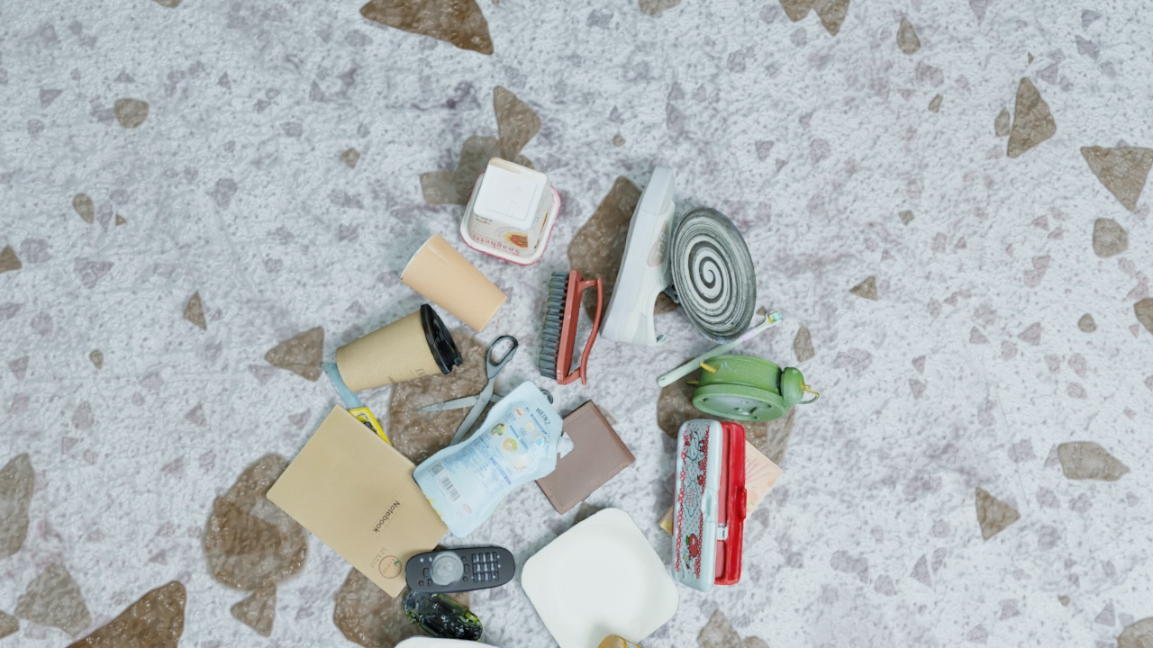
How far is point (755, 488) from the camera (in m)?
1.05
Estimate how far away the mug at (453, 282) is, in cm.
105.3
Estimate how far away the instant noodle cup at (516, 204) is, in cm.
104.3
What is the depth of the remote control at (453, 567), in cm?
102.2
